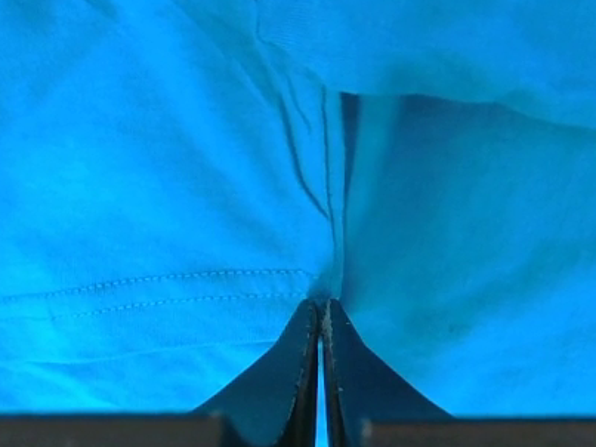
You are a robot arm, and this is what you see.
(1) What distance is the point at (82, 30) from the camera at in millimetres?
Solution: 139 millimeters
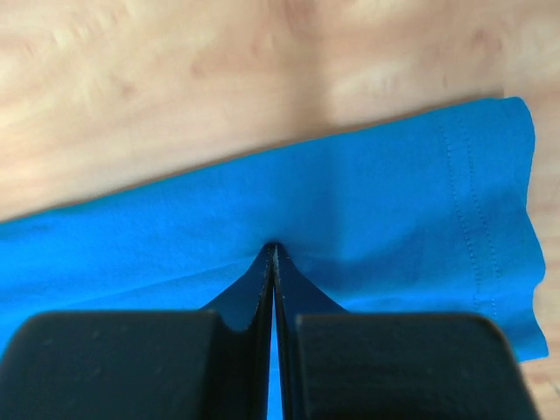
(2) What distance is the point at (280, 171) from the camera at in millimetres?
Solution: 139 millimeters
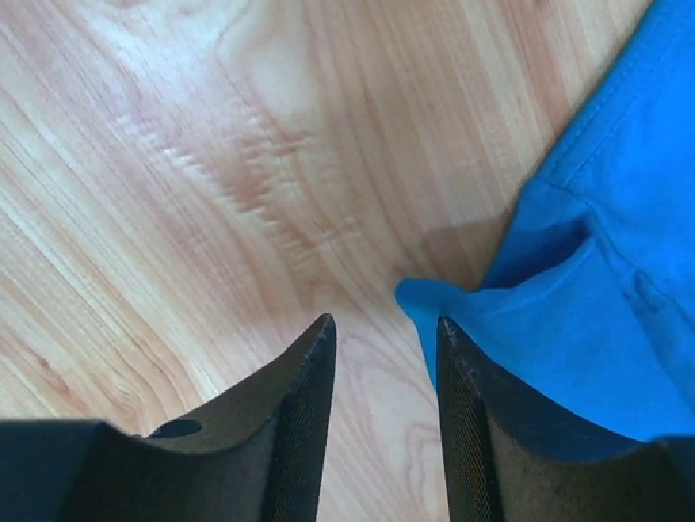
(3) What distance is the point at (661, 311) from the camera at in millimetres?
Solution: 164 millimeters
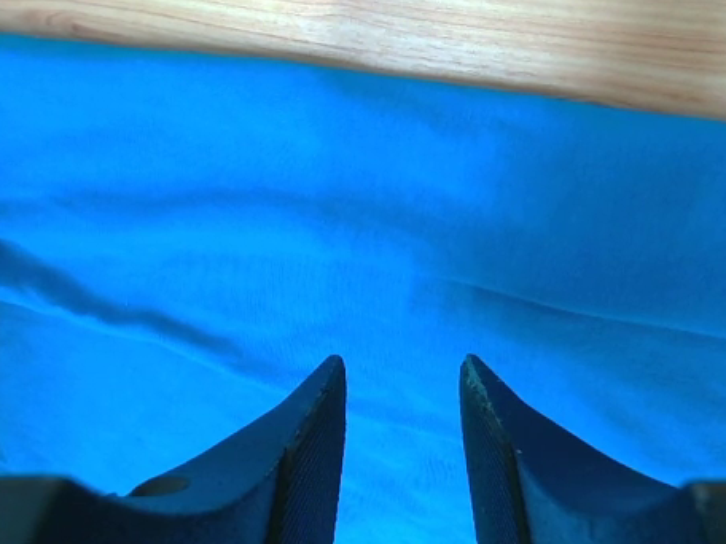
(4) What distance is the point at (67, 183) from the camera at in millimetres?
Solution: 202 millimeters
